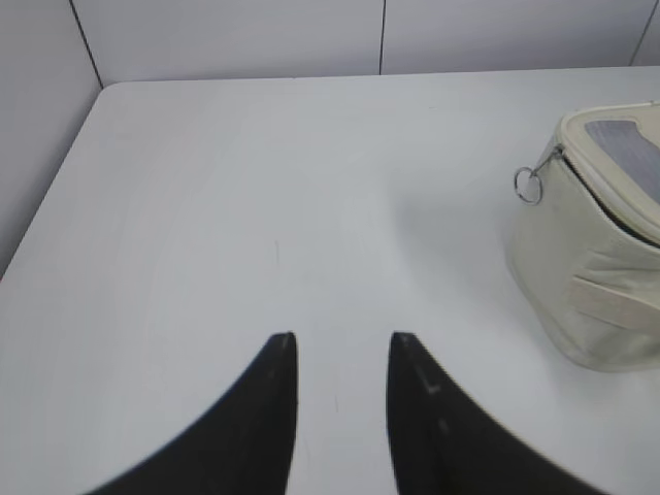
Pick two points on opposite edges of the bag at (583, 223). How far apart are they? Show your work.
Physical size ≈ 18.9 cm
Opposite edges: (583, 109), (583, 366)
Size in pixels = 366 - 109 = 257 px
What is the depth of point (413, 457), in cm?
8.9
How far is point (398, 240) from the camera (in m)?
0.471
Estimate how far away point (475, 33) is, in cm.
70.1
